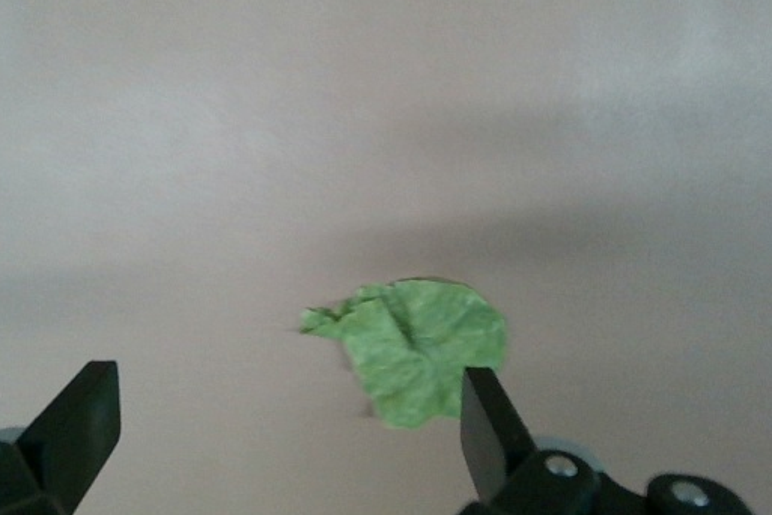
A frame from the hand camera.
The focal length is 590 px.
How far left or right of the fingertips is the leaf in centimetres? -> right 7.0
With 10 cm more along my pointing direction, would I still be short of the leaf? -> Yep.
